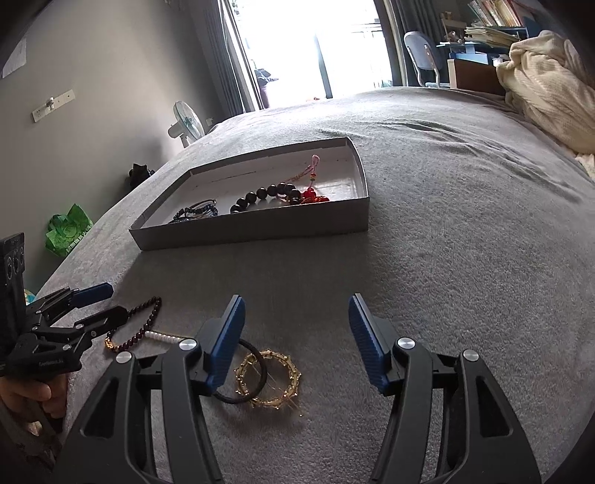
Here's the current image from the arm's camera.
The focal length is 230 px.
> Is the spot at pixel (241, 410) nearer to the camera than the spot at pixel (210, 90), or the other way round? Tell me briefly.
Looks like the spot at pixel (241, 410).
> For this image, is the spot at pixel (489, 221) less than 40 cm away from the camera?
Yep.
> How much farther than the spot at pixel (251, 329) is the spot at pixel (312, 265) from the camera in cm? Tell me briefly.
That's about 3.4 cm.
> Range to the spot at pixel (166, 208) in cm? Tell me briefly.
The depth is 32.6 cm.
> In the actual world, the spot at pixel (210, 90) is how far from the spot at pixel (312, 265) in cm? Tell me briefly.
About 279.3 cm.
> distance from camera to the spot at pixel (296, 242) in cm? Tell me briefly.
The camera is 21.2 cm from the spot at pixel (296, 242).
